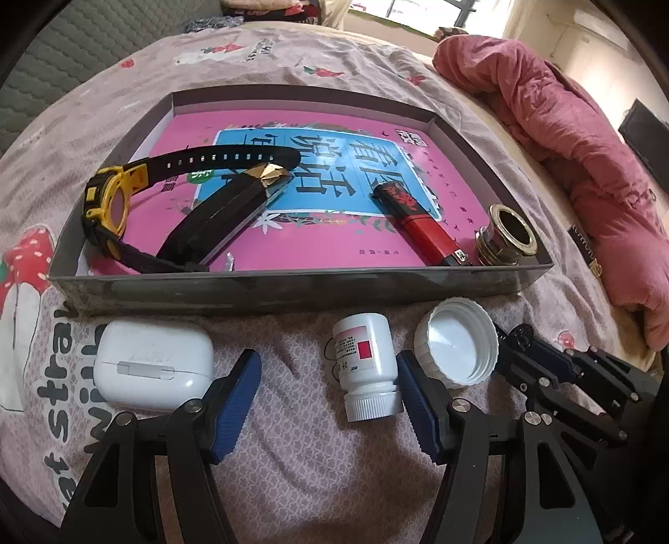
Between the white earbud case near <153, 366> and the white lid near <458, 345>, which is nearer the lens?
The white earbud case, by the look of it.
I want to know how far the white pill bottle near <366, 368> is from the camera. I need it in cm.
About 10.2 cm.
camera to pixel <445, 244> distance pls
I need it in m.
That's 0.142 m.
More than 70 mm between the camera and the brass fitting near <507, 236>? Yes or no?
Yes
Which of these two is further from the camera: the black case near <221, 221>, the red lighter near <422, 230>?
The red lighter, I'd say.
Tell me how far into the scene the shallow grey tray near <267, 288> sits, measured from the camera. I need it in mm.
About 97 mm from the camera.
